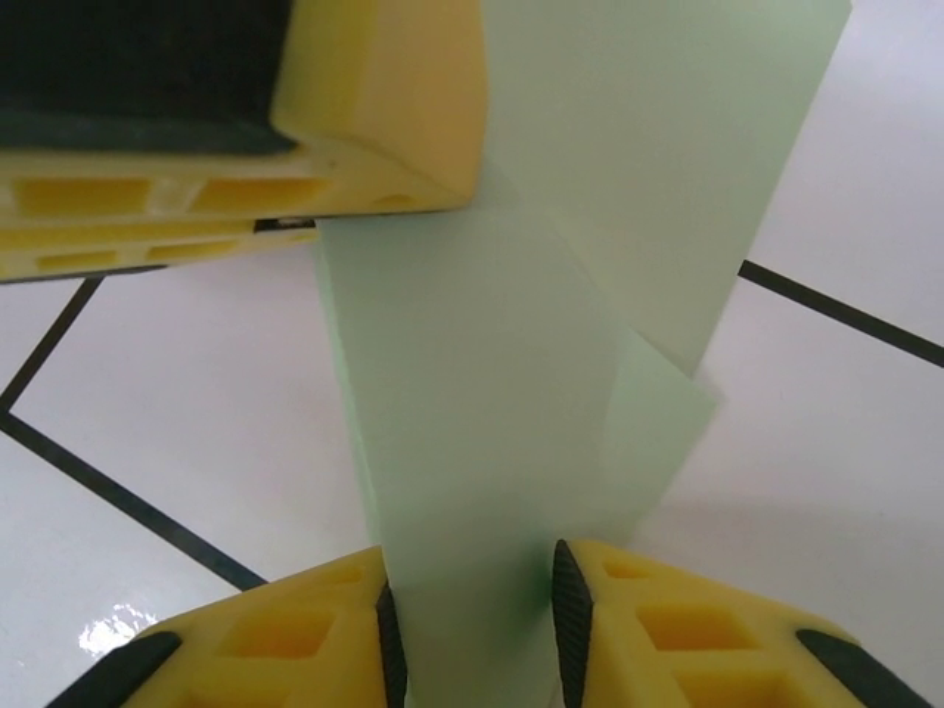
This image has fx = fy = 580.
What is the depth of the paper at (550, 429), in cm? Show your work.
Real span ≈ 6.7 cm
Opposite edges: (363, 473), (702, 394)
Span in the image = √((702 − 363)² + (473 − 394)²) = 348 px
Depth = focal length × real span ÷ span in the image = 580 × 6.7 ÷ 348 = 11.2 cm
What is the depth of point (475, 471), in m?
0.108
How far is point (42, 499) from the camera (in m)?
0.116
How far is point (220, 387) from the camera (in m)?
0.119
